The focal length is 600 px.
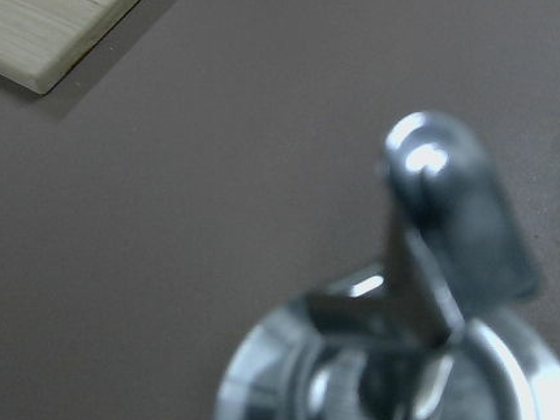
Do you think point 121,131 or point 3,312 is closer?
point 3,312

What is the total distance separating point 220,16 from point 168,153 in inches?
4.19

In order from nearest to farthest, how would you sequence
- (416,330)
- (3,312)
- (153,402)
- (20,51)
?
1. (416,330)
2. (153,402)
3. (3,312)
4. (20,51)

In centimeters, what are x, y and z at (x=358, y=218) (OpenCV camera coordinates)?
(4.1, 0.4, 31.2)

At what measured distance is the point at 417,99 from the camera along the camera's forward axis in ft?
1.139

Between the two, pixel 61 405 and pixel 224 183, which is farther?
pixel 224 183

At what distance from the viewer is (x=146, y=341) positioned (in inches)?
11.20

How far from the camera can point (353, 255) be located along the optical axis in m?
0.303

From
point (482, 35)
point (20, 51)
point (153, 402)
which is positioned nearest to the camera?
point (153, 402)

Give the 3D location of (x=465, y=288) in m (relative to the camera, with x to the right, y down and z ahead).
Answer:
(0.065, 0.027, 0.209)

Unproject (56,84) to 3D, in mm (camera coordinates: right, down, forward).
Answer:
(-131, -74, 356)

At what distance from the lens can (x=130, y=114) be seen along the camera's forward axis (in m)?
0.345

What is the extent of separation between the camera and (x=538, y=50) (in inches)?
14.33

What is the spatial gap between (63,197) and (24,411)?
0.105m

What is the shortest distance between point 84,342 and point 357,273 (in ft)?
0.428

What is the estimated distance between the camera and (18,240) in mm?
309

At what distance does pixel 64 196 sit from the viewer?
0.321 m

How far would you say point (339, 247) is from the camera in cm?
30.5

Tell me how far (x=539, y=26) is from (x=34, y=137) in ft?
1.031

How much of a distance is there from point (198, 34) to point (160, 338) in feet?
0.624

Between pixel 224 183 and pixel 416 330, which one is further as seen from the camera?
pixel 224 183

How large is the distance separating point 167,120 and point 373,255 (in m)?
0.138

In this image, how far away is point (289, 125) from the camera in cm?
34.0
